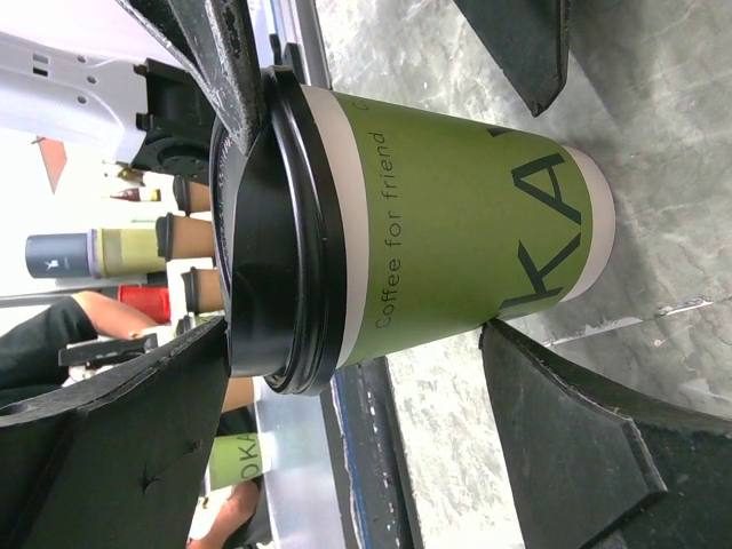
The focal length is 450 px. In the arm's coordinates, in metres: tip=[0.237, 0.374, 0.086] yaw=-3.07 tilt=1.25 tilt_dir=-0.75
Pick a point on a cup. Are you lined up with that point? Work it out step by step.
Cup: at (420, 225)
Spot straight below the gripper: (536, 308)
Offset right in the image ≈ 0.044 m, after correcting for the viewing angle (in raw pixels, the point is left of the landing spot)
Offset up in the image ≈ 0.034 m
Image right, in the arm's axes = (cos(yaw), sin(yaw)) = (cos(-3.07), sin(-3.07)) = (-0.997, -0.072)
Image up, in the arm's axes = (-sin(yaw), cos(yaw)) = (0.072, -0.997)
Move = offset right × image right + offset up × image up = 0.044 × (-0.997, -0.072) + 0.034 × (0.072, -0.997) = (-0.041, -0.037) m
New position = tip + move = (0.237, 0.374) + (-0.041, -0.037) = (0.196, 0.337) m
Length of the move = √((-0.041)² + (-0.037)²) = 0.055 m
Lined up (within 0.02 m)? 0.055 ≥ 0.02, so no
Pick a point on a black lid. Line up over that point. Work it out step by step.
Black lid: at (278, 225)
Spot straight below the gripper: (536, 308)
Offset right in the image ≈ 0.039 m, after correcting for the viewing angle (in raw pixels, the point is left of the landing spot)
Offset up in the image ≈ 0.034 m
Image right, in the arm's axes = (cos(yaw), sin(yaw)) = (cos(-3.07), sin(-3.07)) = (-0.997, -0.072)
Image up, in the arm's axes = (-sin(yaw), cos(yaw)) = (0.072, -0.997)
Move = offset right × image right + offset up × image up = 0.039 × (-0.997, -0.072) + 0.034 × (0.072, -0.997) = (-0.036, -0.037) m
New position = tip + move = (0.237, 0.374) + (-0.036, -0.037) = (0.201, 0.337) m
Length of the move = √((-0.036)² + (-0.037)²) = 0.052 m
Lined up to begin with (within 0.02 m)? 0.052 ≥ 0.02, so no
